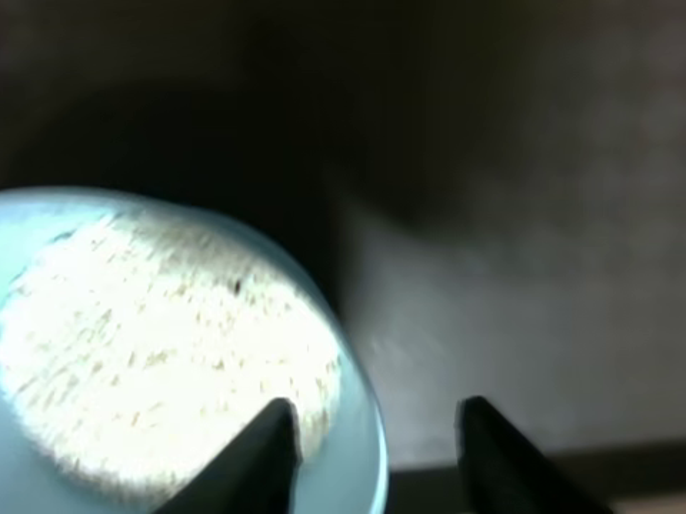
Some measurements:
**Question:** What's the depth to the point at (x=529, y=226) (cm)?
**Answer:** Depth: 13.5cm.

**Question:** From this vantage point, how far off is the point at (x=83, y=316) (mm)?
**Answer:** 134mm.

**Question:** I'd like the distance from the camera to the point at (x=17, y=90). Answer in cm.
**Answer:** 12.8cm from the camera.

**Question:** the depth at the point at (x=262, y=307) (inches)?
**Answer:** I'd say 5.2in.

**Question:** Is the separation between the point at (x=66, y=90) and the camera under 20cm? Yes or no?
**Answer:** Yes

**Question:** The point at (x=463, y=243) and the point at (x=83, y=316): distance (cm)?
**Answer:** approx 11.0cm

